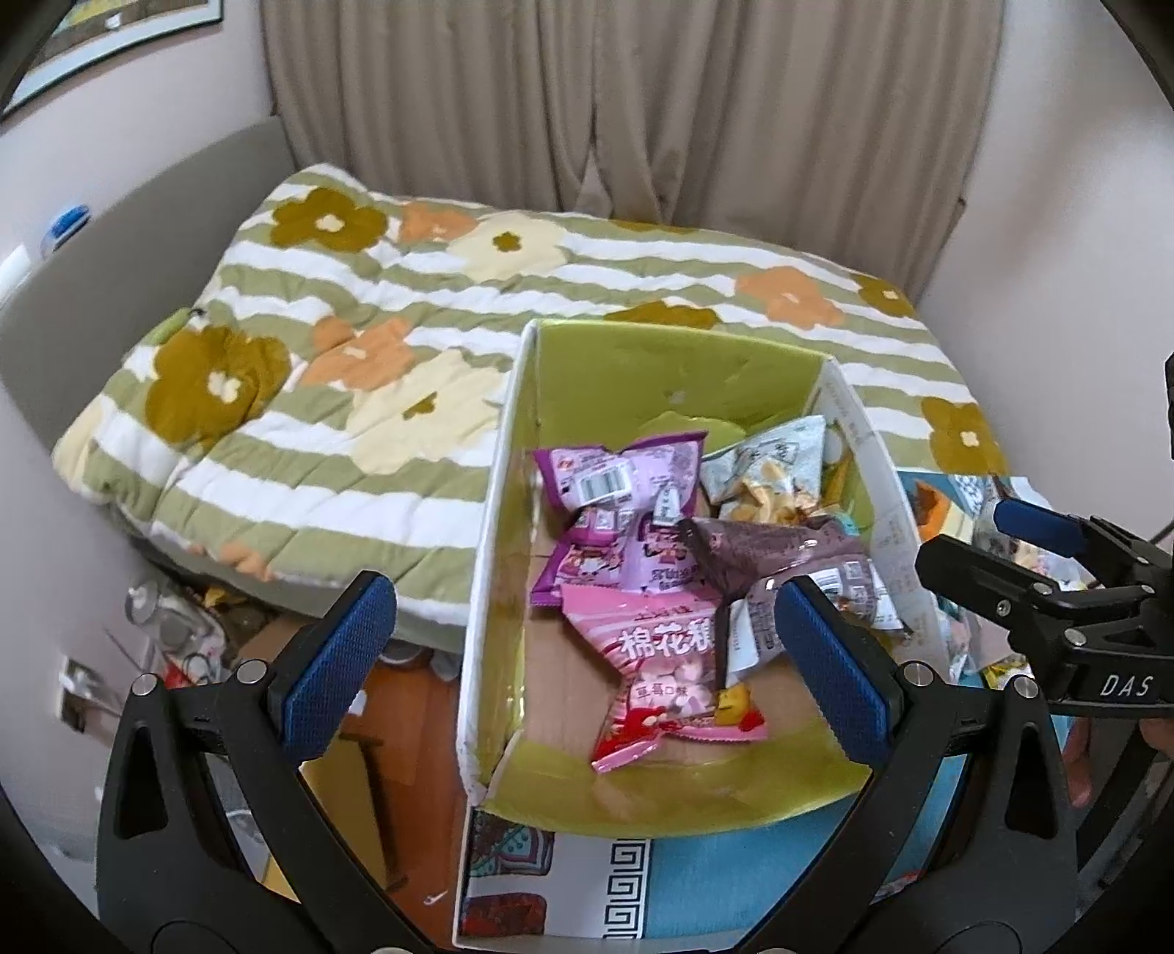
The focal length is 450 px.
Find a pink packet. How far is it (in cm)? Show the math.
Pixel: (609, 488)
Edge pixels: (549, 499), (697, 483)
Size in the image = √((697 − 549)² + (499 − 483)²) = 149 px
Actual size ≈ 10.3 cm
Distance = focal length × actual size / size in the image = 450 × 10.3 / 149 = 31.1 cm
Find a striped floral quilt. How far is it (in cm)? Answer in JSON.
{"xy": [303, 425], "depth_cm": 63.9}
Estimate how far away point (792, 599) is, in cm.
10.2
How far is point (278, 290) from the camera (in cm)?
73.4
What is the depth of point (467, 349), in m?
0.789
